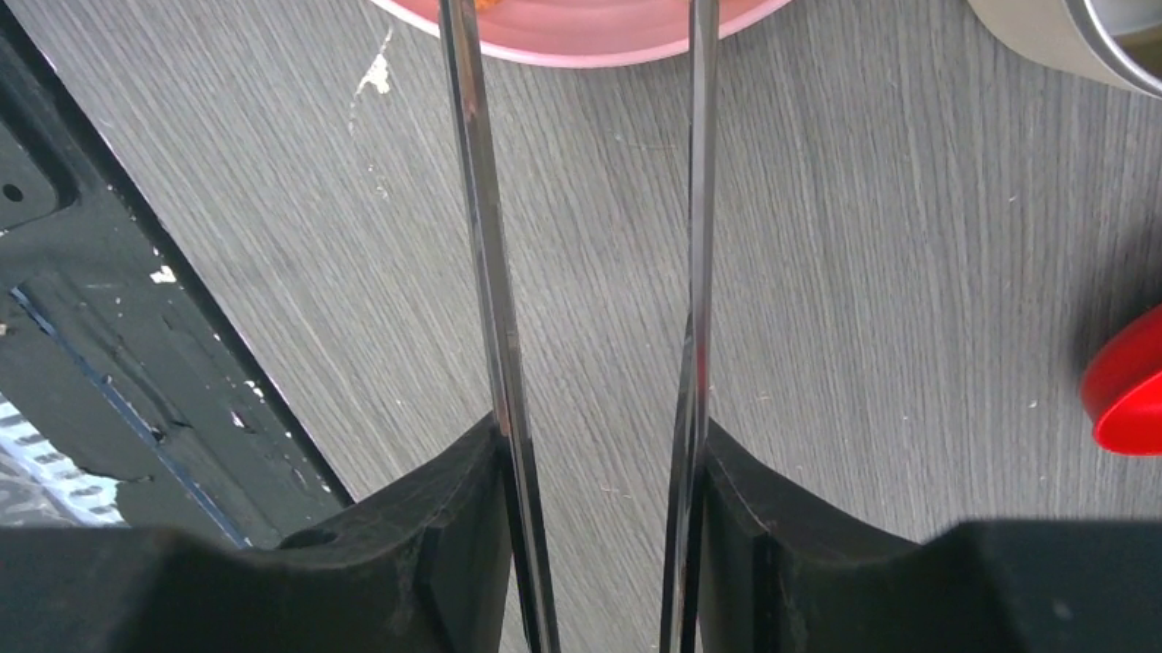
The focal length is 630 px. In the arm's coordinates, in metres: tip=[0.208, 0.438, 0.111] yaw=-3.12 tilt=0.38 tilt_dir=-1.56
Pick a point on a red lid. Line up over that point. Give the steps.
Red lid: at (1155, 352)
Where the gripper would land: (601, 272)
Gap right in the image ≈ 0.175 m
Gap up in the image ≈ -0.009 m
Image right, in the arm's axes = (cos(yaw), sin(yaw)) = (cos(-3.12), sin(-3.12)) = (-1.000, -0.022)
Image up, in the arm's axes = (-sin(yaw), cos(yaw)) = (0.022, -1.000)
Move = gap right · image right + gap up · image up = 0.175 · (-1.000, -0.022) + (-0.009) · (0.022, -1.000) = (-0.175, 0.005) m
Goal = tip + move = (0.208, 0.438) + (-0.175, 0.005) = (0.033, 0.443) m
Length of the move = √((-0.175)² + 0.005²) = 0.175 m
Lined up to begin with (within 0.02 m)? 0.175 ≥ 0.02, so no
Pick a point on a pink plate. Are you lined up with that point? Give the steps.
Pink plate: at (570, 28)
Where the gripper would land: (601, 272)
Gap right in the image ≈ -0.008 m
Gap up in the image ≈ 0.082 m
Image right, in the arm's axes = (cos(yaw), sin(yaw)) = (cos(-3.12), sin(-3.12)) = (-1.000, -0.022)
Image up, in the arm's axes = (-sin(yaw), cos(yaw)) = (0.022, -1.000)
Move = gap right · image right + gap up · image up = -0.008 · (-1.000, -0.022) + 0.082 · (0.022, -1.000) = (0.010, -0.082) m
Goal = tip + move = (0.208, 0.438) + (0.010, -0.082) = (0.218, 0.356) m
Length of the move = √(0.010² + (-0.082)²) = 0.083 m
Lined up (within 0.02 m)? 0.083 ≥ 0.02, so no
